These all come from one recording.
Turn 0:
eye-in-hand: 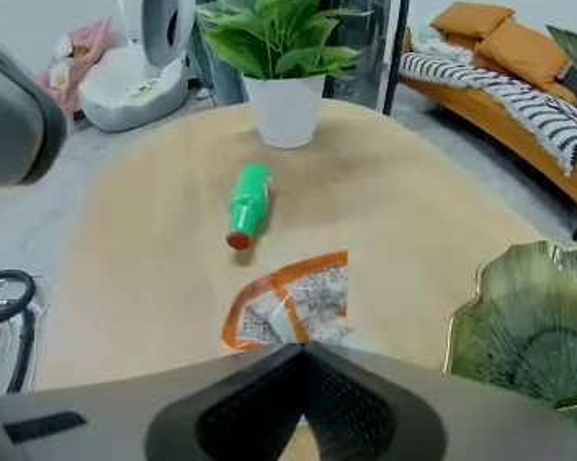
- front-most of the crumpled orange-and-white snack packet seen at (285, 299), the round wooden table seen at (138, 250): The crumpled orange-and-white snack packet.
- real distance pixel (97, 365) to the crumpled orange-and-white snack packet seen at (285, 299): 16.1 centimetres.
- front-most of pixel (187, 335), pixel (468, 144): Pixel (187, 335).
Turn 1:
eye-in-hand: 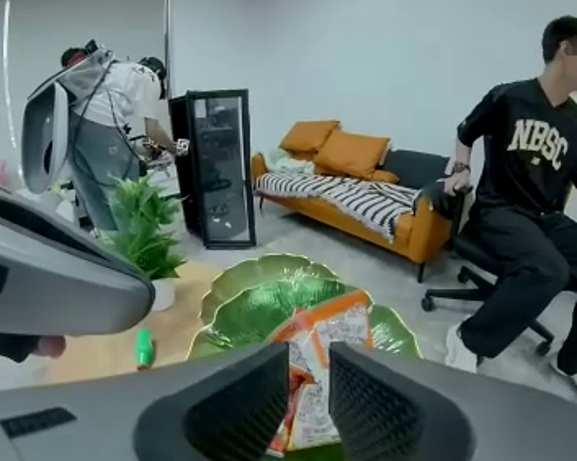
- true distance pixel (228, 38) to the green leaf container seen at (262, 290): 329.2 centimetres.
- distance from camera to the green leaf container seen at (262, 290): 23.1 centimetres.
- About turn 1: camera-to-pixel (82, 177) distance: 104.7 centimetres.
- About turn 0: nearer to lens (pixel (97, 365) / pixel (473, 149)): Pixel (97, 365).
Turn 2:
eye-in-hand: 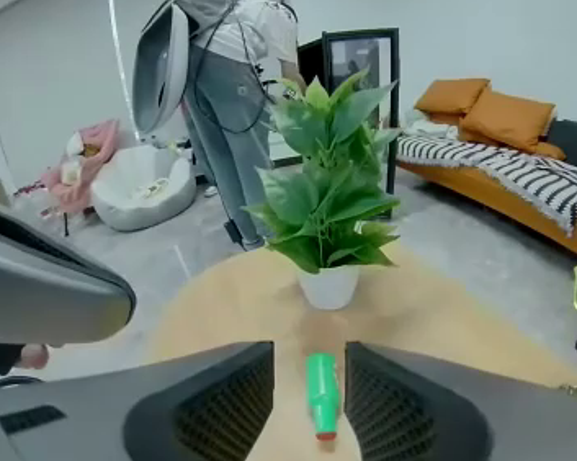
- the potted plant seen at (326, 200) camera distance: 24.6 centimetres.
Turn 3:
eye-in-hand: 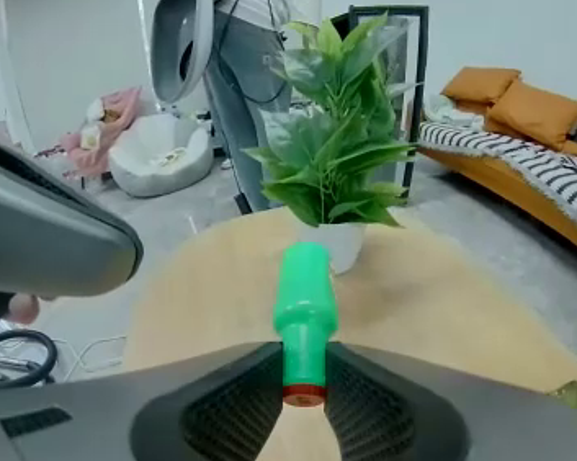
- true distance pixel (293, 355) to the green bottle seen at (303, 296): 2.9 centimetres.
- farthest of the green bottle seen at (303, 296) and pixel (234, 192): Pixel (234, 192).
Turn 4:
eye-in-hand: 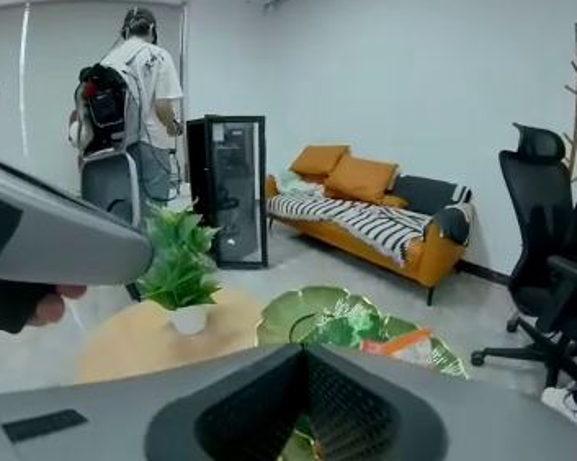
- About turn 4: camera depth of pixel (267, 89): 291.3 centimetres.
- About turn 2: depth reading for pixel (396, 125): 115.4 centimetres.
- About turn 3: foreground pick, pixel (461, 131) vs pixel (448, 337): Pixel (448, 337).
